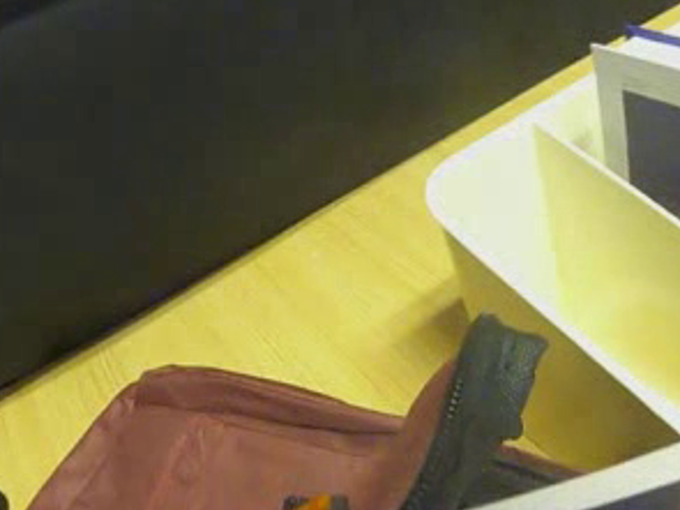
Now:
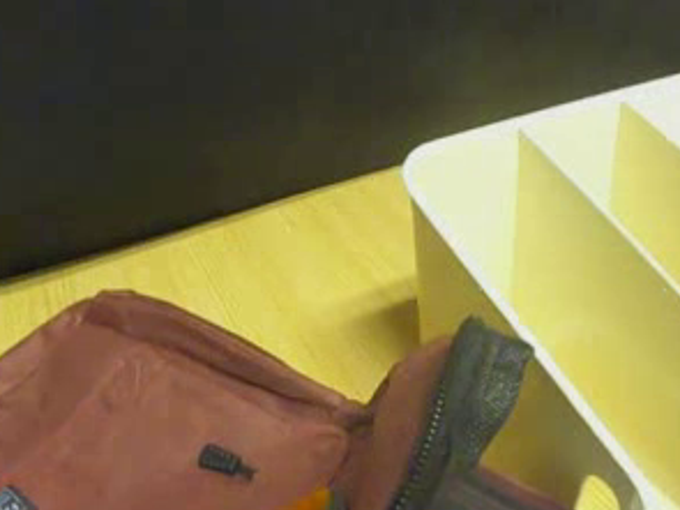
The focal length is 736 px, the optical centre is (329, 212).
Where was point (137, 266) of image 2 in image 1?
[176, 325]
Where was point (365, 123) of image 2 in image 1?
[368, 127]
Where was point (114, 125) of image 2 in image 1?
[119, 194]
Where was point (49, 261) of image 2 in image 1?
[88, 336]
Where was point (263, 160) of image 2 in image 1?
[277, 192]
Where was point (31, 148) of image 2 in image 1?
[42, 236]
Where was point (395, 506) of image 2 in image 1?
on the gripper
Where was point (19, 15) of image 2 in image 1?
out of view
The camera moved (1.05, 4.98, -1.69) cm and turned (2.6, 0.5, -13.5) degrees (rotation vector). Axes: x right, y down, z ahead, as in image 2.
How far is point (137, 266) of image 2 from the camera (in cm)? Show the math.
Same point in image 1: (176, 325)
Lens distortion: too large to triangulate
Depth by eye: about 65.3 cm
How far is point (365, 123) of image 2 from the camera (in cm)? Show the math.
Same point in image 1: (368, 127)
Lens distortion: too large to triangulate
Depth by eye: about 65.1 cm
